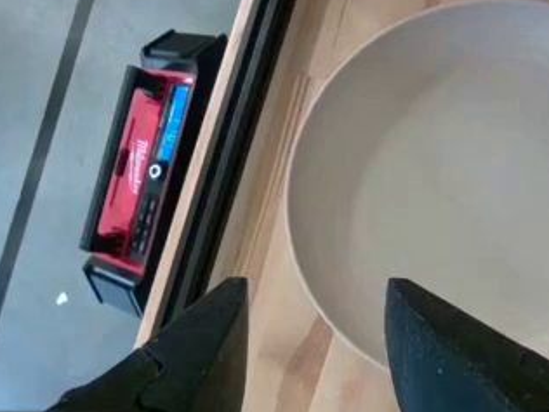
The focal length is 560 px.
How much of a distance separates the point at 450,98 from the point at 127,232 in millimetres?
807

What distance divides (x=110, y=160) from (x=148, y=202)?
0.336 feet

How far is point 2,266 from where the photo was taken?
182.2 cm

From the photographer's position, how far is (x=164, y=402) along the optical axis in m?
0.061

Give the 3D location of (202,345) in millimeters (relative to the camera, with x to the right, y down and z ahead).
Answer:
(-10, 19, 75)

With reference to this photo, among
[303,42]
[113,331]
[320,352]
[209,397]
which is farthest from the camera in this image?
[113,331]

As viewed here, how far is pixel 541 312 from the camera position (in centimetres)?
28.0

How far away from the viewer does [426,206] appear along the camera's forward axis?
31.6 cm

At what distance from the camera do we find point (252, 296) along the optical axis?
1.197 feet

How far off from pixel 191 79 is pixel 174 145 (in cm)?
12.2

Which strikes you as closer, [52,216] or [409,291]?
[409,291]

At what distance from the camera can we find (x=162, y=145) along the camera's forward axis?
1017mm

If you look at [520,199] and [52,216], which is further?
[52,216]

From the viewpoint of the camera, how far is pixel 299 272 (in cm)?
31.3

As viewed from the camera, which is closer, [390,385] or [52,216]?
[390,385]

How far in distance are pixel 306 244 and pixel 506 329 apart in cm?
11.4

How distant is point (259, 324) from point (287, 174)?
101mm

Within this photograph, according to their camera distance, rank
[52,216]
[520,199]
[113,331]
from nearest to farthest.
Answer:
1. [520,199]
2. [113,331]
3. [52,216]

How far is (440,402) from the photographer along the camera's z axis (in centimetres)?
7.9

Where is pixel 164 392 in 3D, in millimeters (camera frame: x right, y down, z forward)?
(-12, 21, 63)

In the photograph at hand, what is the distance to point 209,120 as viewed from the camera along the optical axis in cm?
38.8

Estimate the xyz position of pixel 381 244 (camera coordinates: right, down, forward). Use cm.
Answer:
(6.2, 2.2, 32.6)

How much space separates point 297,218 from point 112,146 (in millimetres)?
760
